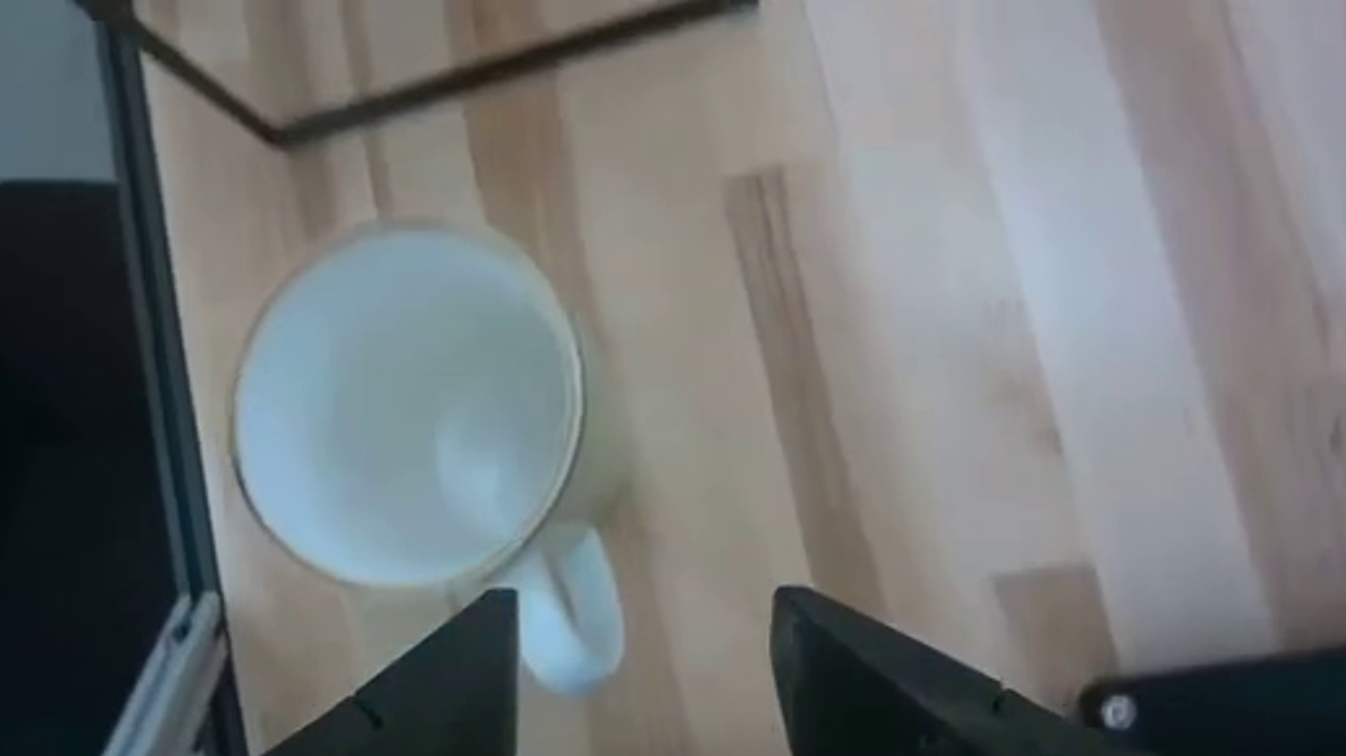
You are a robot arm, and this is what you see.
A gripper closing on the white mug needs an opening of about 0.08 metres.
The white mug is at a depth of 0.32 metres.
